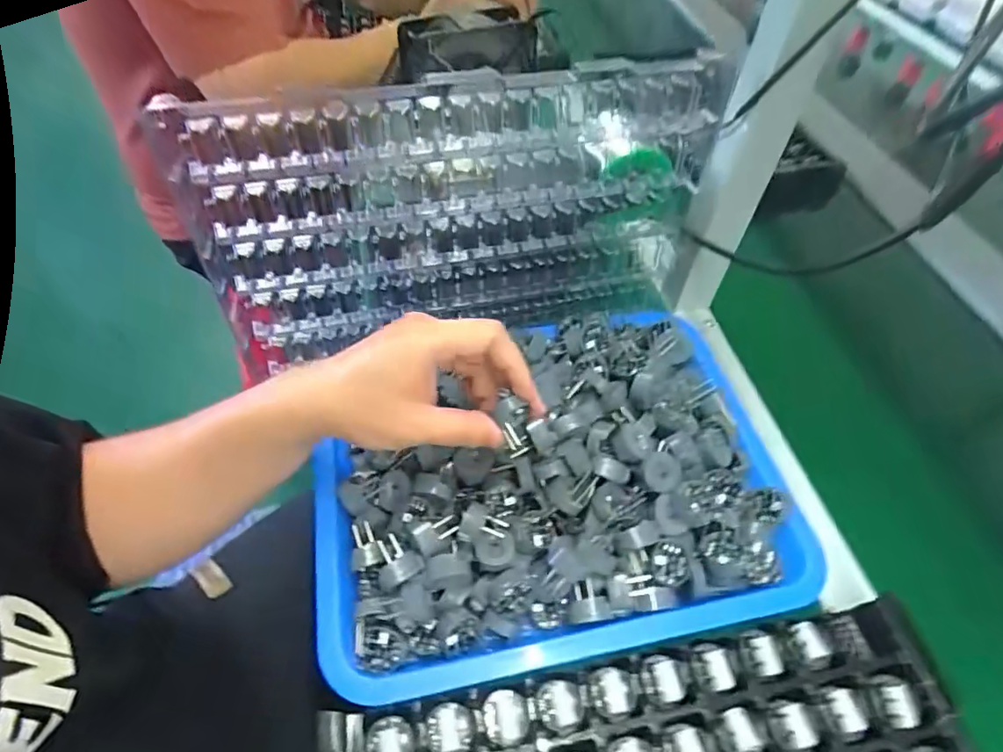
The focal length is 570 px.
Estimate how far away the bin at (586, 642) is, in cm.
40.0
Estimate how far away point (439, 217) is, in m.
0.404
